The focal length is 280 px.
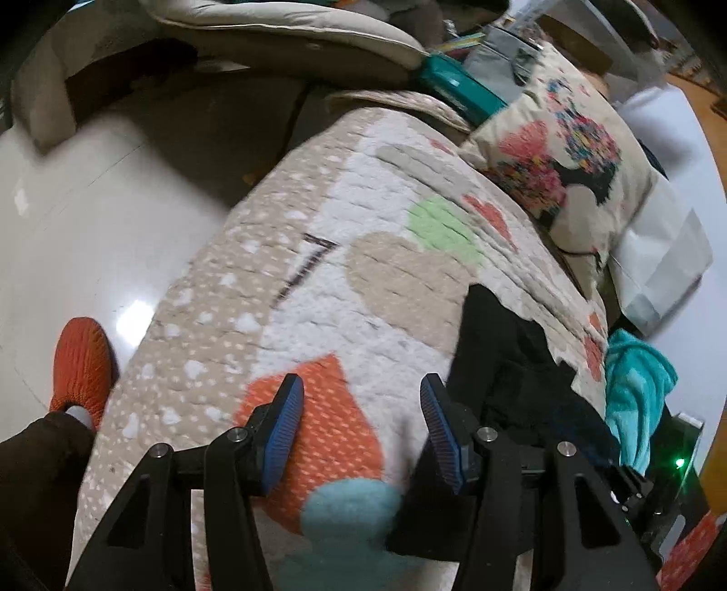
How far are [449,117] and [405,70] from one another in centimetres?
10.9

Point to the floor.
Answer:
[91,218]

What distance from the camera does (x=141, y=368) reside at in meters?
0.127

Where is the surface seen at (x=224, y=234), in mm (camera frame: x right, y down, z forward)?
(-108, -55, 193)

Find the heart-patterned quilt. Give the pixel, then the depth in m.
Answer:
[363,291], 0.177 m

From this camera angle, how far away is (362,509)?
118 mm

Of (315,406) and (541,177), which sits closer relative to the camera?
(315,406)

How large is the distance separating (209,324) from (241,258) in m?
0.050

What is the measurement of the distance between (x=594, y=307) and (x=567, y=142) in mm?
341

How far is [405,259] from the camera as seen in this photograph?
204mm

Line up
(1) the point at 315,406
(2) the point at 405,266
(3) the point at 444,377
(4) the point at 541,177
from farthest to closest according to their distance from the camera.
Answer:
(4) the point at 541,177
(2) the point at 405,266
(3) the point at 444,377
(1) the point at 315,406

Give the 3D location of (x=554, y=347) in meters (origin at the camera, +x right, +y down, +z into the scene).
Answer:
(0.247, 0.054, 0.296)

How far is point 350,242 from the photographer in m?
0.191

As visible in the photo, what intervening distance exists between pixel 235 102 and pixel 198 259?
2.900 feet

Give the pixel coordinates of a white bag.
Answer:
[659, 255]

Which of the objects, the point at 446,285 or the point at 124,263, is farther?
the point at 124,263

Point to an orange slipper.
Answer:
(82, 364)

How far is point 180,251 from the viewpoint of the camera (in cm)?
44.8

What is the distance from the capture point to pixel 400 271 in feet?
0.647

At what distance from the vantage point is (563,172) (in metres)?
0.310

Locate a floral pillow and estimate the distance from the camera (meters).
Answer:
(559,150), 0.299 meters

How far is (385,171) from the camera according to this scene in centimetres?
24.8

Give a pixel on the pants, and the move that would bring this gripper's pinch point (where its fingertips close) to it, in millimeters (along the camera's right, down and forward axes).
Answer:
(513, 364), offset (112, 9, 52)
